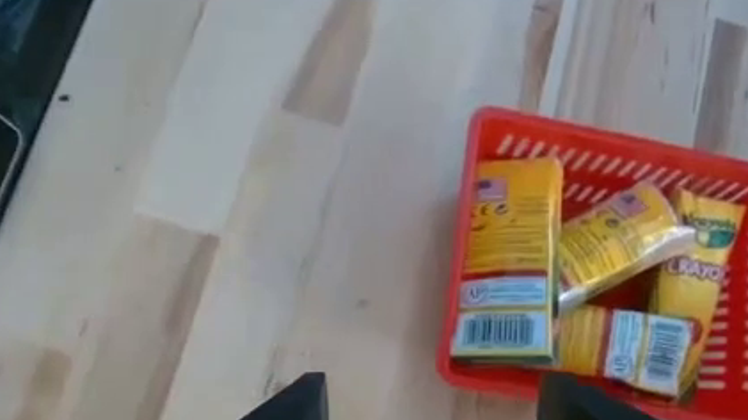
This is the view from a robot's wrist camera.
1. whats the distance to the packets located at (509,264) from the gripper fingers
12.2 centimetres.
